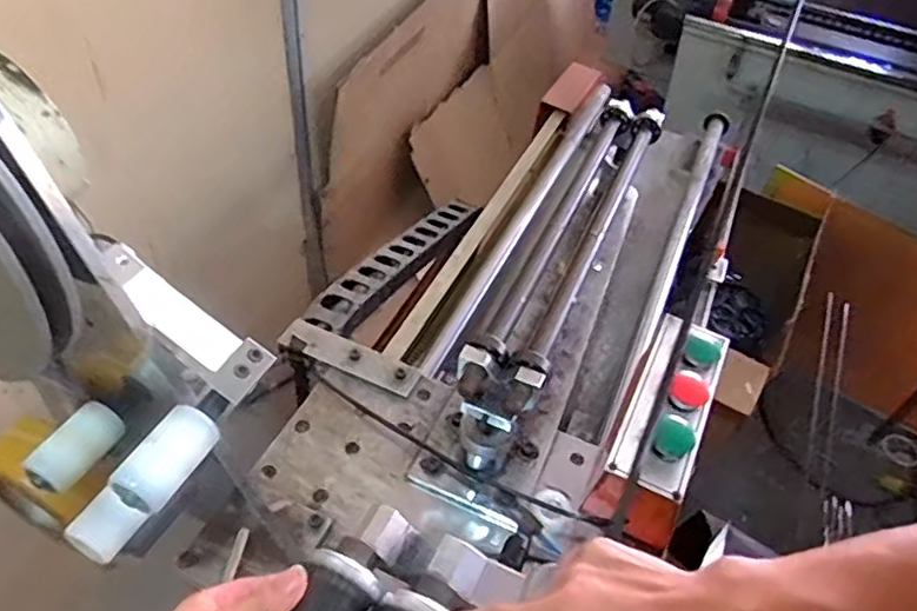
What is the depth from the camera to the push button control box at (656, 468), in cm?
67.8
